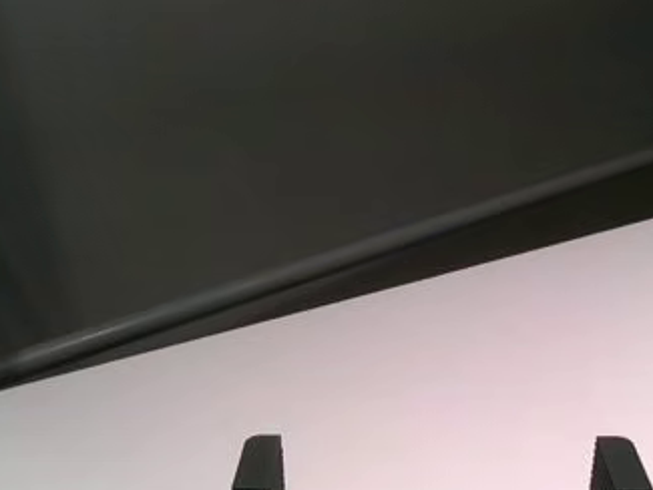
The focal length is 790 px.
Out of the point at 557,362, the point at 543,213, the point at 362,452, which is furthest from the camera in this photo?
the point at 543,213

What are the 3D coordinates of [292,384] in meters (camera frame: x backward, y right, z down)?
(-0.416, -0.017, 0.073)

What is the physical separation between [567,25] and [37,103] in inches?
29.29

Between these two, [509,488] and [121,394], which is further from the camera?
[121,394]

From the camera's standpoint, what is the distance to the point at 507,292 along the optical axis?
1.611 ft

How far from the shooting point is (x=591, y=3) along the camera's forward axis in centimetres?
113.9

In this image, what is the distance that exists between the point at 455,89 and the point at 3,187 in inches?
22.65

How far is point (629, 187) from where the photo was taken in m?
1.338

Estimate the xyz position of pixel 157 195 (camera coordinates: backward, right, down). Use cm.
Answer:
(-88.7, -18.4, -5.4)

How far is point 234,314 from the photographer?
92.8cm

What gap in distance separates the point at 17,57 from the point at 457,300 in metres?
0.511

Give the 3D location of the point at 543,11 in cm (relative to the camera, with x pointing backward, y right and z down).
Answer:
(-109.4, 30.9, -33.3)

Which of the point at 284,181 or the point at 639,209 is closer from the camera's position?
the point at 284,181

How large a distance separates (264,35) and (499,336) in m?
0.550

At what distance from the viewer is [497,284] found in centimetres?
50.0

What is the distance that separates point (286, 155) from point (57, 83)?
27.4cm

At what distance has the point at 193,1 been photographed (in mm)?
829

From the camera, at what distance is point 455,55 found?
103.8 cm

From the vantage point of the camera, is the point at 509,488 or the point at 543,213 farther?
the point at 543,213

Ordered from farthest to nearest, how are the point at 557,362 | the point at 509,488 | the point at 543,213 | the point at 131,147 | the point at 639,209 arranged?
the point at 639,209, the point at 543,213, the point at 131,147, the point at 557,362, the point at 509,488

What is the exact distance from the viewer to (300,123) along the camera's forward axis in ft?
3.113

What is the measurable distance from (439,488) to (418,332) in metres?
0.130

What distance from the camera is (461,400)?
0.392 metres
